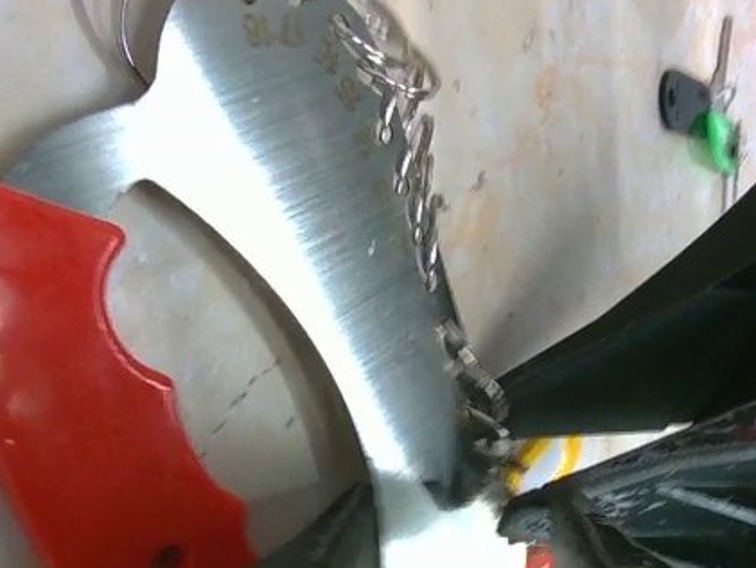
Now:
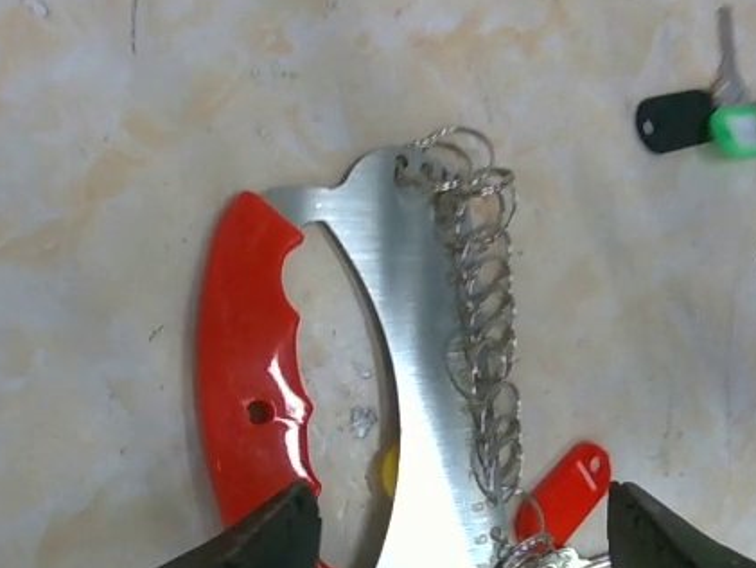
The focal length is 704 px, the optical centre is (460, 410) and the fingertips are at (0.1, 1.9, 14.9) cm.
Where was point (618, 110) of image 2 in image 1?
[653, 66]
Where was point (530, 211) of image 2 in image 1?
[577, 131]
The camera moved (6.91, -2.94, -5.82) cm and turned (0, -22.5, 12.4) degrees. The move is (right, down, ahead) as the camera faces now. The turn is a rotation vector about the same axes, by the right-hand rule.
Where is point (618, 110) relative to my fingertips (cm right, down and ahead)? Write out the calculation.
Same point in image 1: (653, 66)
Lens distortion: small
With the camera's turn undone = (653, 66) rotated by (0, 22.5, -12.4) degrees = (899, -73)
Shift in x = 899 - 618 = 281 px
Pixels from centre = 899 - 460 = 439 px
Depth = (focal length · move right - pixels from centre · move ahead) / shift = (704 · 6.91 - 439 · (-5.82)) / 281 = (4864.64 - (-2554.98)) / 281 = 7419.62 / 281 = 26.4 cm
Right of the camera = (x - centre x) · depth / focal length = (618 - 460) · 26.4 / 704 = 5.9 cm
Down from the camera = (y - centre y) · depth / focal length = (110 - 410) · 26.4 / 704 = -11.2 cm
Offset = (right, down, depth) - fingertips = (5.9, -11.2, 26.4) - (0.1, 1.9, 14.9) = (5.8, -13.1, 11.5) cm
Would closing now pinch that exact spot? no
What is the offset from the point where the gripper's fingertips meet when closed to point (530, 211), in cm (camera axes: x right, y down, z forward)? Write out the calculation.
Same point in image 1: (577, 131)
Lens distortion: small
With the camera's turn undone = (577, 131) rotated by (0, 22.5, -12.4) degrees = (818, 38)
Shift in x = 818 - 530 = 288 px
Pixels from centre = 818 - 460 = 358 px
Depth = (focal length · move right - pixels from centre · move ahead) / shift = (704 · 6.91 - 358 · (-5.82)) / 288 = (4864.64 - (-2083.56)) / 288 = 6948.2 / 288 = 24.1 cm
Right of the camera = (x - centre x) · depth / focal length = (530 - 460) · 24.1 / 704 = 2.4 cm
Down from the camera = (y - centre y) · depth / focal length = (211 - 410) · 24.1 / 704 = -6.8 cm
Offset = (right, down, depth) - fingertips = (2.4, -6.8, 24.1) - (0.1, 1.9, 14.9) = (2.3, -8.7, 9.2) cm
Would closing now pinch that exact spot? no
